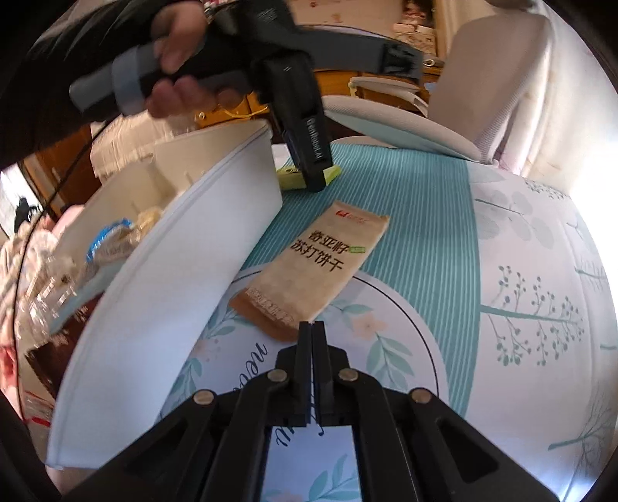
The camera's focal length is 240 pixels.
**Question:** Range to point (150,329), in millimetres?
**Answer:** 108 millimetres.

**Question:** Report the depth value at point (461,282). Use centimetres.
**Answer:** 14.7 centimetres.

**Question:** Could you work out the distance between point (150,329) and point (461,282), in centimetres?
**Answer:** 20.5 centimetres.

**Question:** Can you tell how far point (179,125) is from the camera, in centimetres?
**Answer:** 95.1 centimetres.

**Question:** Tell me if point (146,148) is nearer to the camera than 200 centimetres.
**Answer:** Yes.

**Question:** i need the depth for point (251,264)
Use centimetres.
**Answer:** 19.2 centimetres.

